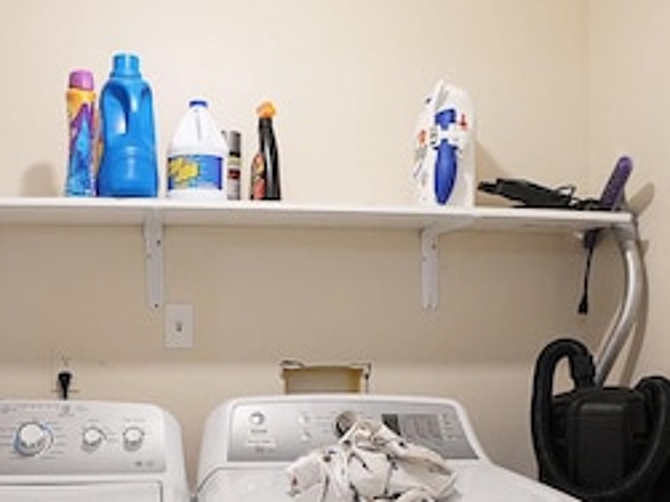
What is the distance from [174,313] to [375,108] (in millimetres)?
830

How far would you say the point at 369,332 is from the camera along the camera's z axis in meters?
1.85

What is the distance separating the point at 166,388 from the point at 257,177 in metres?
0.64

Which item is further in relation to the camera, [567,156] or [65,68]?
[567,156]

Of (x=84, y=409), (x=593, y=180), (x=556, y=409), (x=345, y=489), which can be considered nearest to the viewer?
(x=345, y=489)

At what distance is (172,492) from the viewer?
1201 millimetres

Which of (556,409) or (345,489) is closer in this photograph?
(345,489)

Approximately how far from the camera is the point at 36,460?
49.3 inches

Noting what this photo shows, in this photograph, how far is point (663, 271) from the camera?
173cm

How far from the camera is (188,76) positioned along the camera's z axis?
180cm

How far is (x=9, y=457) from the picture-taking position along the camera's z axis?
4.09 ft

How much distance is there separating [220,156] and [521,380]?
1.10 m

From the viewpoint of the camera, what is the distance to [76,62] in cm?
173

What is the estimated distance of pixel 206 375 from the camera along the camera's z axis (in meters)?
1.72

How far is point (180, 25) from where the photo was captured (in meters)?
1.81

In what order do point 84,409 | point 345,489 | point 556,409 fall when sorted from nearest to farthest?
point 345,489 < point 84,409 < point 556,409

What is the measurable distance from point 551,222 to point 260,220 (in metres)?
0.77

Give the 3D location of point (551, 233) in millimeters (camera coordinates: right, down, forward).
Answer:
(603, -28, 2011)

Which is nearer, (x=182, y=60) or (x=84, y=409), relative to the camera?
(x=84, y=409)

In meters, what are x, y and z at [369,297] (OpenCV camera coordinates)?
(0.08, 0.15, 1.87)

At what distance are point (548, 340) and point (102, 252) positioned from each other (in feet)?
4.37

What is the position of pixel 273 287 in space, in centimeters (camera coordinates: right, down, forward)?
(-20, 11, 180)

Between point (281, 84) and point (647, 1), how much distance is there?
3.12 ft
